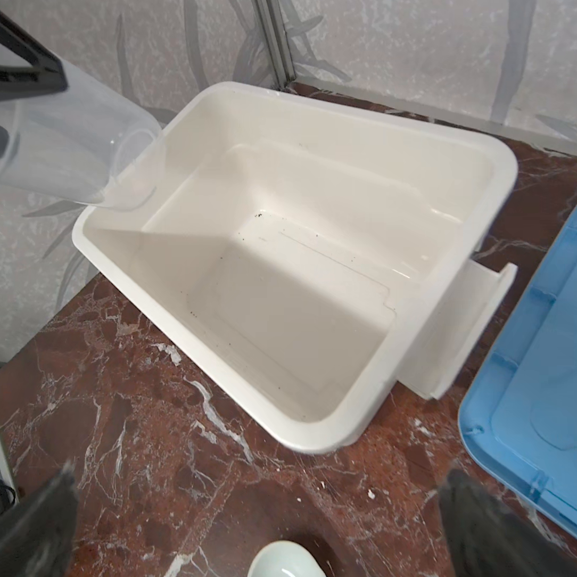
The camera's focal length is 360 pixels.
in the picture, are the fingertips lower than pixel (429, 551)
no

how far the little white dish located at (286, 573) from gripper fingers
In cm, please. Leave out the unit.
26.9

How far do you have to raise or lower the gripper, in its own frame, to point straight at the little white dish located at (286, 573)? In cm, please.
down: 24.8

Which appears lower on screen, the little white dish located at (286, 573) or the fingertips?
the little white dish located at (286, 573)

